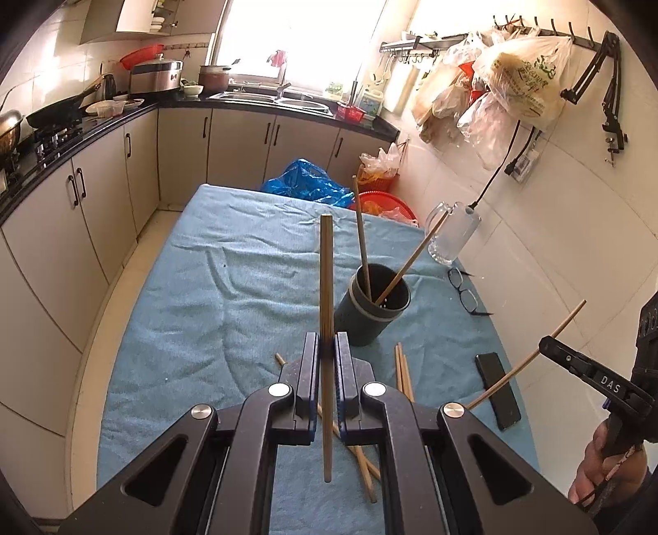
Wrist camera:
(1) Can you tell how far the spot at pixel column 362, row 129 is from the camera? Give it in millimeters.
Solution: Close to 1271 millimeters.
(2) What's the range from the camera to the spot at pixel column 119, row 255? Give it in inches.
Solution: About 39.4 inches from the camera.
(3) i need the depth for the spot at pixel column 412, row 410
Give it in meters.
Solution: Looks like 0.067 meters.
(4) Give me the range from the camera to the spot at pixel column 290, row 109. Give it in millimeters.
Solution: 1161 millimeters from the camera.
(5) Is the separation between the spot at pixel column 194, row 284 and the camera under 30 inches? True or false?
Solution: True
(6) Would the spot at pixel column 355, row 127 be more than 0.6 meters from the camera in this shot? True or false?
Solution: True
